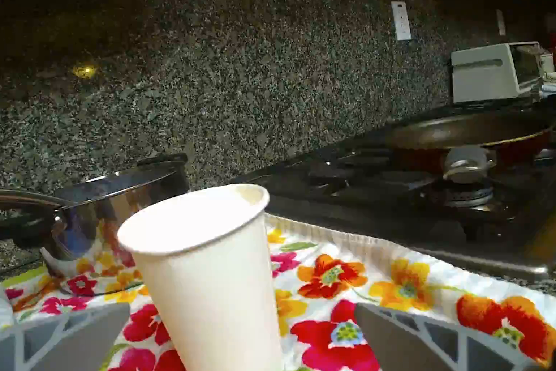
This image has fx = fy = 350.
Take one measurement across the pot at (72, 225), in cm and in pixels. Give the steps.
Actual size ≈ 11.5 cm
Edge pixels: (62, 188), (79, 293)
Size in pixels = √((79 − 62)² + (293 − 188)²) = 106 px
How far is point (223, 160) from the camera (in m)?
0.711
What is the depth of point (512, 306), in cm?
18.0
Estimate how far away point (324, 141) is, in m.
0.850
